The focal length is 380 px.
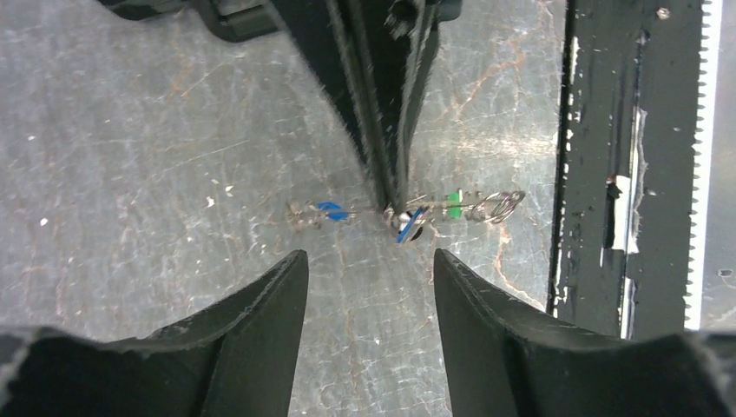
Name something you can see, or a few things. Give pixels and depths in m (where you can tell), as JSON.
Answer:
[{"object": "green tag", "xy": [452, 201], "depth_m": 0.371}, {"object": "blue tag", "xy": [331, 210], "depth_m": 0.384}, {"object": "keyring", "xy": [490, 208]}]

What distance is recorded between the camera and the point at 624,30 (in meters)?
0.355

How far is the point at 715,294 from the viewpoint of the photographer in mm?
339

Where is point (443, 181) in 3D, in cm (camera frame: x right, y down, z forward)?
(6.9, -2.8, 37.2)

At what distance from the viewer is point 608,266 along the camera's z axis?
0.351 meters

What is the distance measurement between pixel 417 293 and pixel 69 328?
39.0 cm

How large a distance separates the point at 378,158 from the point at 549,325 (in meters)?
0.080

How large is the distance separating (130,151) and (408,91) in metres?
0.408

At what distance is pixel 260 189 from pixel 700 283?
0.430 meters

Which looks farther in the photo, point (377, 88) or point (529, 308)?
point (377, 88)

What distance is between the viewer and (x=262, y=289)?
0.336 ft

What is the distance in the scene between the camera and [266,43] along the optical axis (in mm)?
398

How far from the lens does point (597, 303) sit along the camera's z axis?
0.351 meters

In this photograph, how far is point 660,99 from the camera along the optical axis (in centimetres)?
34.9

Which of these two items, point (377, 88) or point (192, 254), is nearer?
point (377, 88)

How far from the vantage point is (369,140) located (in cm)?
13.0

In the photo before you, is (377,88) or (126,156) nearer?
(377,88)

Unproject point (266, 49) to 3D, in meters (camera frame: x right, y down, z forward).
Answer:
(-0.115, -0.171, 0.398)
